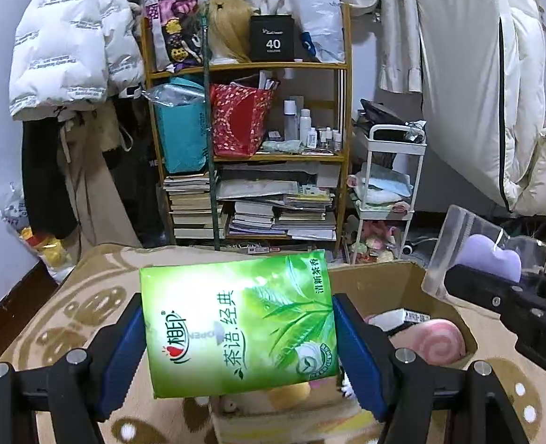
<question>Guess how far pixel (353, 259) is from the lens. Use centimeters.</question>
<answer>105.4 centimeters</answer>
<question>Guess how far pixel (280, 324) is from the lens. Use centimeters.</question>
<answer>10.1 centimeters</answer>
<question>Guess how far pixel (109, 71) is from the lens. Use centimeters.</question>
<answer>70.3 centimeters</answer>
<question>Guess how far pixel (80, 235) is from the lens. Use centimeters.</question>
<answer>94.2 centimeters</answer>
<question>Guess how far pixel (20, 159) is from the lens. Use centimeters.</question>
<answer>81.1 centimeters</answer>
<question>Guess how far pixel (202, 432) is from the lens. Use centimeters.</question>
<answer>23.4 centimeters</answer>
